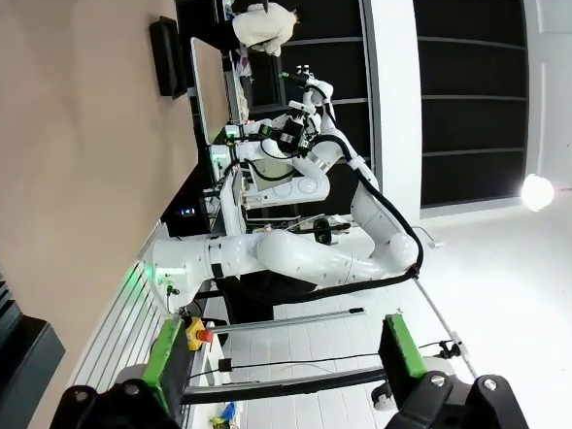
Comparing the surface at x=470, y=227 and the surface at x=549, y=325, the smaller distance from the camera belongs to the surface at x=549, y=325.
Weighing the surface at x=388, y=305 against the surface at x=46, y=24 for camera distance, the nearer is the surface at x=46, y=24.
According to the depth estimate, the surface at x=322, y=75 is 4.5 m from the camera.
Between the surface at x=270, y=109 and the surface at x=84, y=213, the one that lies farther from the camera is the surface at x=270, y=109.
